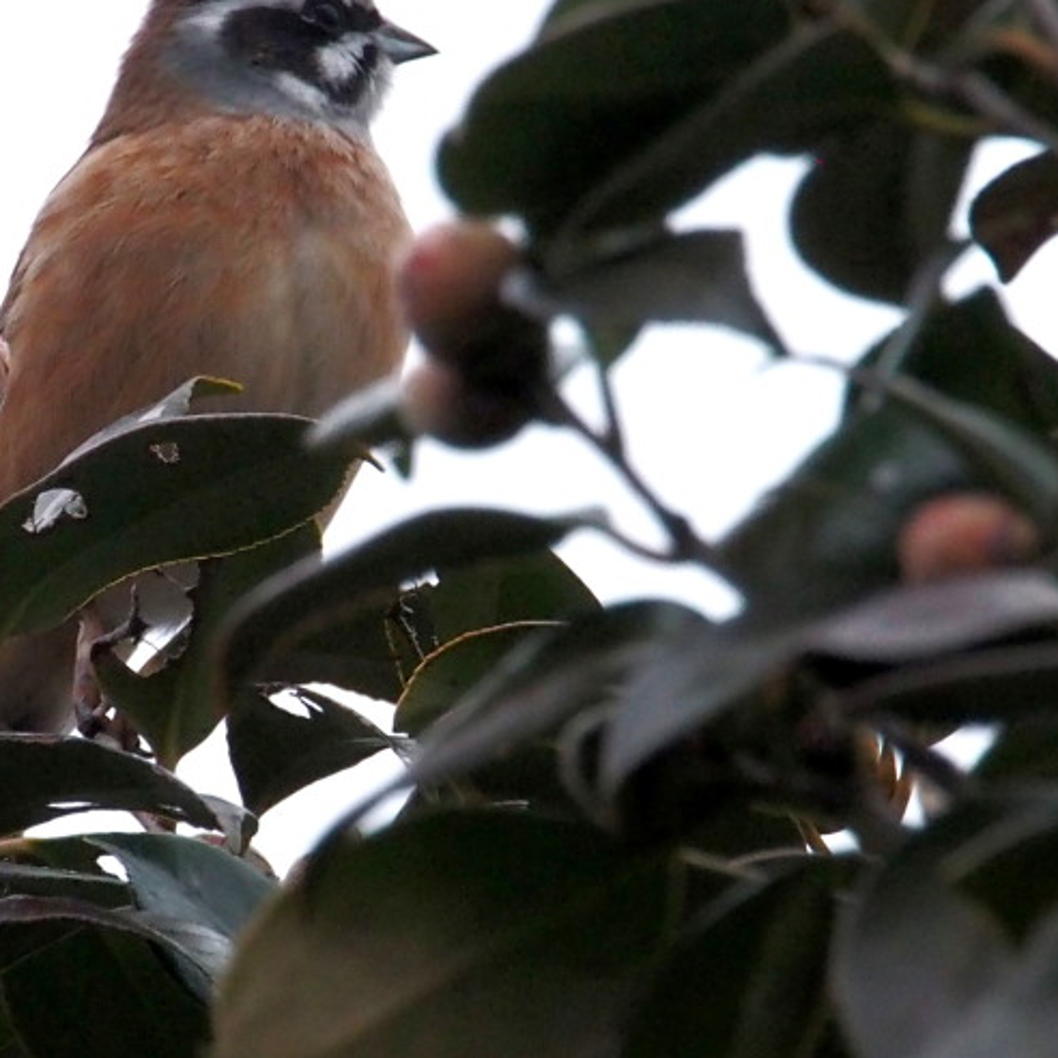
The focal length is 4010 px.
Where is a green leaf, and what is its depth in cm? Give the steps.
Pixel: (368, 581)
Opposite edges: (218, 646), (579, 517)
Apparent size = √((579 - 218)² + (646 - 517)²) = 383 px
Physical size ≈ 3.7 cm
Depth = focal length · physical size / apparent size = 4010 · 3.7 / 383 = 38.7 cm
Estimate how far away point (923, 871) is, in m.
0.354
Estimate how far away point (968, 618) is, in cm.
33.0
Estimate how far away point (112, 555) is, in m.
0.538
